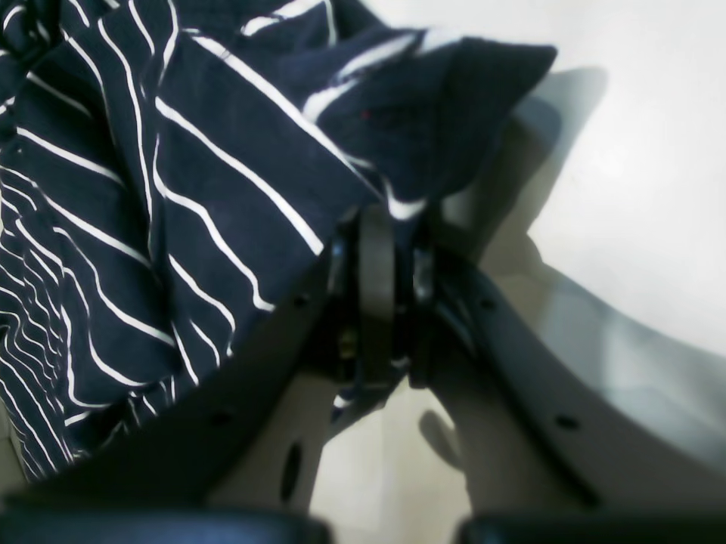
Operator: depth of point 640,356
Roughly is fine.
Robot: About 3 inches.
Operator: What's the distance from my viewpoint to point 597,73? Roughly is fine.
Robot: About 3 inches.
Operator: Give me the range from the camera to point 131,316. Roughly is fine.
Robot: About 7 inches.
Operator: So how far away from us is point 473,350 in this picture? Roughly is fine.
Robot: About 3 inches.
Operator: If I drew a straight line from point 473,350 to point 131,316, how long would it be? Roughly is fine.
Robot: About 7 inches.
